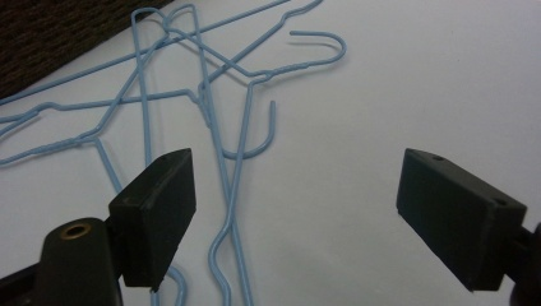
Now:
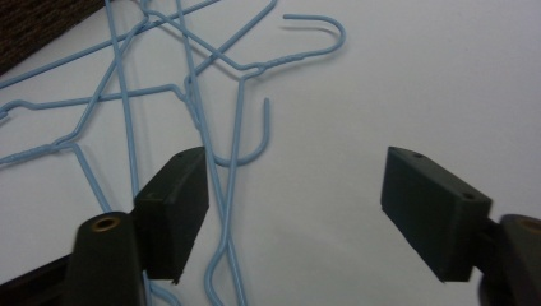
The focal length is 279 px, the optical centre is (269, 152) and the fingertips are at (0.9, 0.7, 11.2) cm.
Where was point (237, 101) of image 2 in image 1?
[246, 103]
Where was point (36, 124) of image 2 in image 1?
[62, 122]
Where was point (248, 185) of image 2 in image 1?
[253, 175]
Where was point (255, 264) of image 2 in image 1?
[257, 245]
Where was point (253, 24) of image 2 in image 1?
[262, 40]
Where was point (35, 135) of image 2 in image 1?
[61, 131]
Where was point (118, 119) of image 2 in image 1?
[136, 118]
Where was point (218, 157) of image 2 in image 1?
[226, 151]
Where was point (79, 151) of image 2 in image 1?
[100, 144]
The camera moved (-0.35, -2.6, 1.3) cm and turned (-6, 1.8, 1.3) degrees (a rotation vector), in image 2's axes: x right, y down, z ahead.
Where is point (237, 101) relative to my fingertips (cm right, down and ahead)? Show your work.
Match in image 1: (246, 103)
Lens distortion: small
Without the rotation = (246, 103) rotated by (6, -1.8, -1.3) degrees = (235, 73)
Shift in y = 73 - 101 = -28 px
Pixels from centre = 73 - 152 = -79 px
Depth = (focal length * move down - pixels from centre * move ahead) / shift = (279 * (-2.6) - (-79) * 1.3) / (-28) = (-725.4 - (-102.7)) / (-28) = -622.7 / (-28) = 22.2 cm
Right of the camera = (x - centre x) * depth / focal length = (237 - 269) * 22.2 / 279 = -2.5 cm
Down from the camera = (y - centre y) * depth / focal length = (101 - 152) * 22.2 / 279 = -4.1 cm
Offset = (right, down, depth) - fingertips = (-2.5, -4.1, 22.2) - (0.9, 0.7, 11.2) = (-3.4, -4.8, 11.0) cm
Is that point where the fingertips would close? no
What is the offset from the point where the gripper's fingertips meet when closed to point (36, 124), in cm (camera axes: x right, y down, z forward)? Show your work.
Match in image 1: (62, 122)
Lens distortion: small
Without the rotation = (62, 122) rotated by (6, -1.8, -1.3) degrees = (44, 96)
Shift in y = 96 - 124 = -28 px
Pixels from centre = 96 - 152 = -56 px
Depth = (focal length * move down - pixels from centre * move ahead) / shift = (279 * (-2.6) - (-56) * 1.3) / (-28) = (-725.4 - (-72.8)) / (-28) = -652.6 / (-28) = 23.3 cm
Right of the camera ≈ -19.8 cm
Down from the camera ≈ -2.4 cm
Offset = (right, down, depth) - fingertips = (-19.8, -2.4, 23.3) - (0.9, 0.7, 11.2) = (-20.7, -3.1, 12.1) cm
Is that point where the fingertips would close? no
